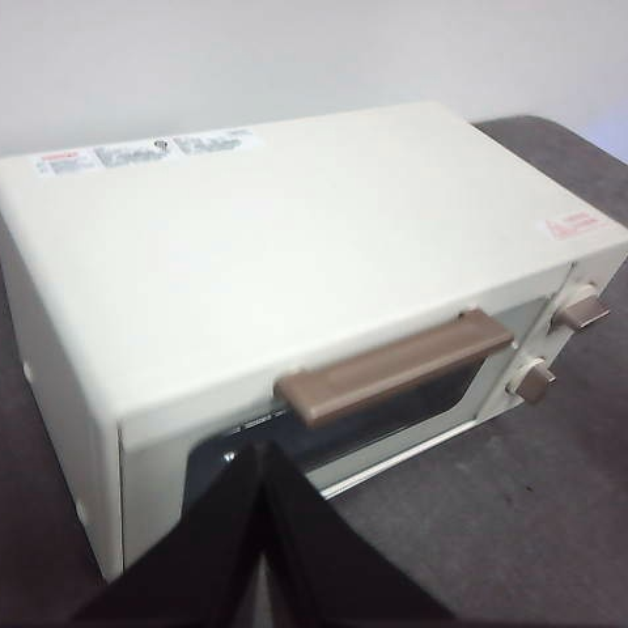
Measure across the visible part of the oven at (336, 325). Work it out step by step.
True size ≈ 27.1 cm
Opposite edges: (262, 125), (390, 468)
Size in the image = sqrt((390 - 262)^2 + (468 - 125)^2) = 366 px
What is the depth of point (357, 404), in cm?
27.5
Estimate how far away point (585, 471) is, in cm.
50.6
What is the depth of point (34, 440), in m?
0.454
